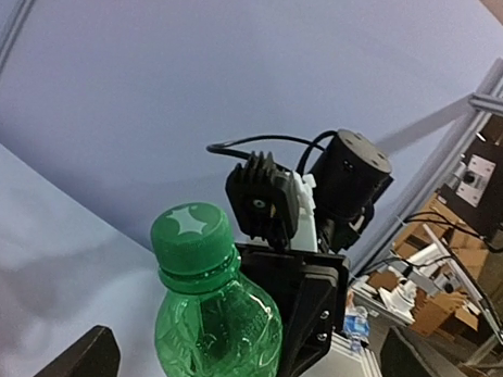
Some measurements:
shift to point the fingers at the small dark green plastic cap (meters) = left by 0.018, up by 0.008
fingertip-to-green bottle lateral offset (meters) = left by 0.012
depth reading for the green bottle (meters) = 0.130
